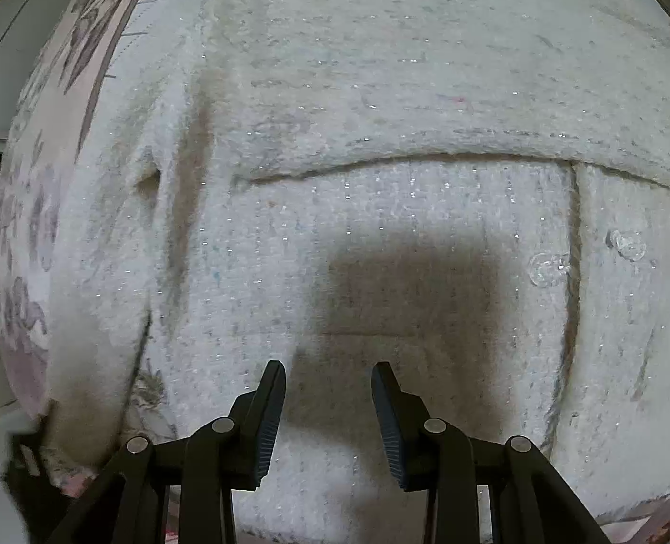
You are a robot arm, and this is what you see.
### Any cream knit cardigan in view?
yes

### What's the depth of the spot at x=485, y=135 in this frame, in mm?
112 mm

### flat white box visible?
no

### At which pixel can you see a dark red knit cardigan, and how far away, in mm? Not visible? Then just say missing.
missing

### Please report the distance between the lens and the spot at x=420, y=99. Report lengths in mm.
116 mm

